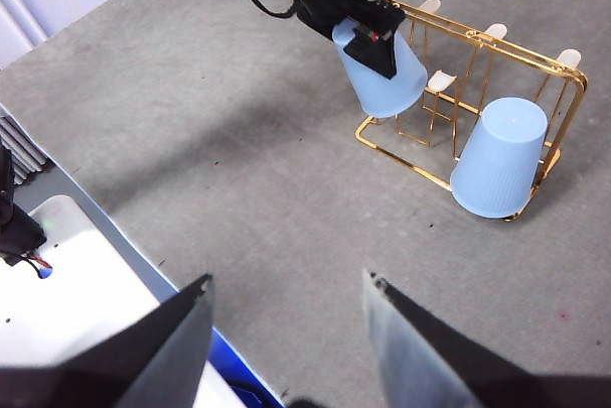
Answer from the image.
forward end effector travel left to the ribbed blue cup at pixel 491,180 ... 31.7 centimeters
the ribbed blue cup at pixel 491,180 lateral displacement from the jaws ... right by 19.0 centimeters
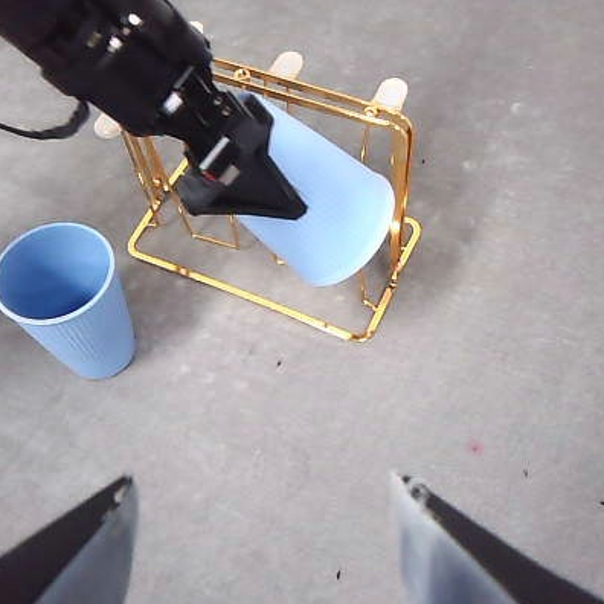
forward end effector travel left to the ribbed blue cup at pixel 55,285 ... 40.0 centimeters
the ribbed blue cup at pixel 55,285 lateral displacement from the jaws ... left by 16.6 centimeters
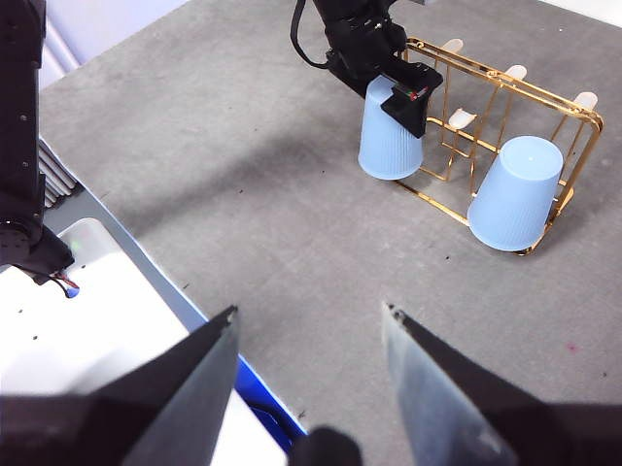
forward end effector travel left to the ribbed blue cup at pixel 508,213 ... 31.4 centimeters
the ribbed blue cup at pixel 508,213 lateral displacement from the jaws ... right by 19.1 centimeters
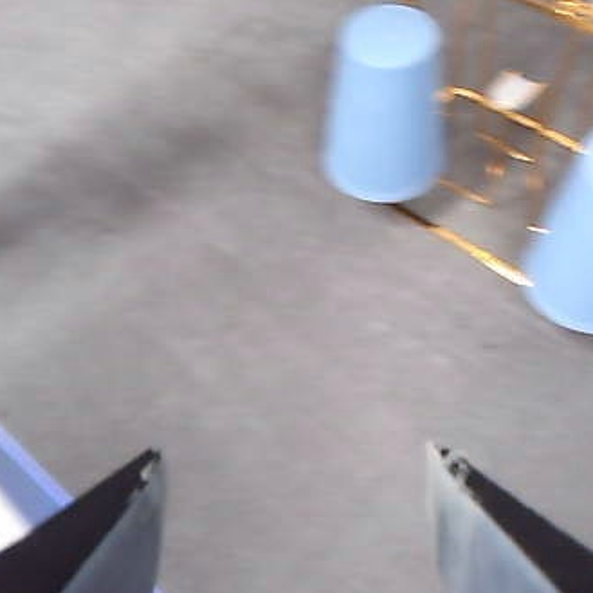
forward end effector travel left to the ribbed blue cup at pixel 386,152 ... 41.8 centimeters
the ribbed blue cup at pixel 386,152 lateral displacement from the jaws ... right by 4.9 centimeters
